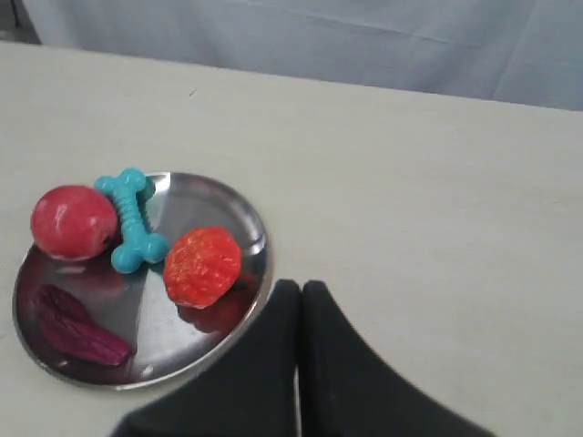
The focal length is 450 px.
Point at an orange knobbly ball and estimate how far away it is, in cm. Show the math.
Location: (201, 266)
Edge pixels: (170, 298), (231, 236)
Span in the image = sqrt((231 - 170)^2 + (298 - 236)^2) = 87 px
Physical span: about 8.1 cm
Distance from the camera = focal length * physical span / span in the image = 450 * 8.1 / 87 = 41.9 cm
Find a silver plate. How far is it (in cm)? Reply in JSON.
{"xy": [219, 196], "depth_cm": 53.1}
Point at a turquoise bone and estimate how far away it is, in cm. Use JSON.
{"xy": [134, 218], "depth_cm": 49.8}
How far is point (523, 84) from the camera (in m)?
0.954
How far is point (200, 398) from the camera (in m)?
0.062
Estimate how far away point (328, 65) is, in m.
1.116
